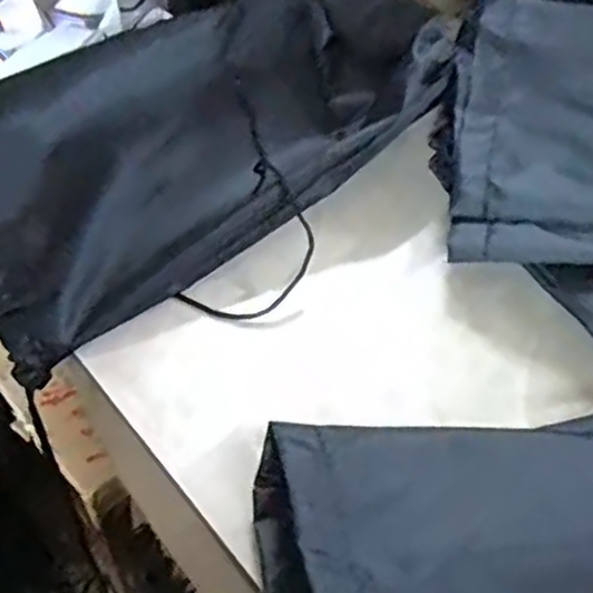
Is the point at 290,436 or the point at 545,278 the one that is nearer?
the point at 290,436

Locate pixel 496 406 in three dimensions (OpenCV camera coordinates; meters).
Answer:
(0.125, 0.068, 0.481)

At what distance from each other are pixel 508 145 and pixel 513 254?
0.09 meters

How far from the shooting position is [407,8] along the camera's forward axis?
60.7 centimetres

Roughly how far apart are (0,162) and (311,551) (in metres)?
0.36

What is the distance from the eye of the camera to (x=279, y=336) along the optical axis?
49.5cm

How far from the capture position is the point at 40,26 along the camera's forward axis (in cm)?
62.1

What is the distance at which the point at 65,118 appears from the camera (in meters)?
0.58

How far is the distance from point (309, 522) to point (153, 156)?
32.5cm

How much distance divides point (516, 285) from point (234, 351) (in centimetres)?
20.3

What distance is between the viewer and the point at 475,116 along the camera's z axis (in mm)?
555

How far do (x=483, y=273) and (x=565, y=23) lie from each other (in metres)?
0.21

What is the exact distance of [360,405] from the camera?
47.3cm

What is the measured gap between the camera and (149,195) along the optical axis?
56.0 cm

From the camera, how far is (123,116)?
0.60 meters

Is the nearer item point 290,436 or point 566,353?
point 290,436

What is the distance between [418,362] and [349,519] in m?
0.14

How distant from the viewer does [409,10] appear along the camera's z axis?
607 millimetres

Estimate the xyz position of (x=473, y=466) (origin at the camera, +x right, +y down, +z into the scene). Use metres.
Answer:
(0.098, 0.094, 0.429)

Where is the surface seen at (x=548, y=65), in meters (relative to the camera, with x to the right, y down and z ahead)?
(0.190, -0.176, 0.566)
